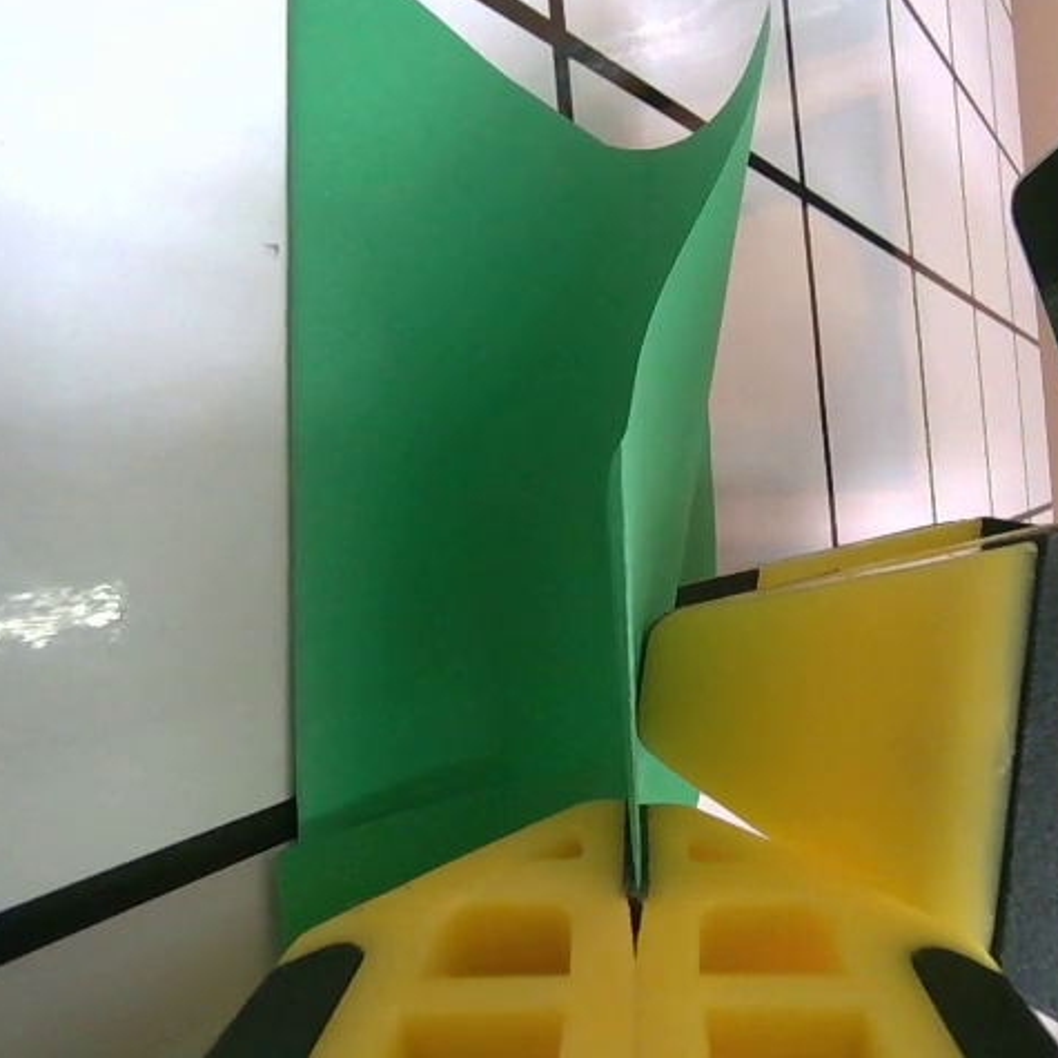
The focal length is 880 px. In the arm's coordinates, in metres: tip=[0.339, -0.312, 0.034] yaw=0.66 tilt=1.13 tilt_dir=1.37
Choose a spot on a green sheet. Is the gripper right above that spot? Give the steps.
Green sheet: at (511, 279)
Spot straight below the gripper: (637, 849)
Offset right in the image: about 0.000 m
Offset up in the image: about 0.071 m
Image right, in the arm's axes = (cos(yaw), sin(yaw)) = (cos(0.66), sin(0.66)) = (0.790, 0.613)
Image up, in the arm's axes = (-sin(yaw), cos(yaw)) = (-0.613, 0.790)
Move = offset right * image right + offset up * image up = 0.000 * (0.790, 0.613) + 0.071 * (-0.613, 0.790) = (-0.044, 0.056) m
New position = tip + move = (0.339, -0.312) + (-0.044, 0.056) = (0.295, -0.256) m
Distance to move = sqrt((-0.044)^2 + 0.056^2) = 0.071 m
Lined up (within 0.02 m)? 0.071 >= 0.02, so no
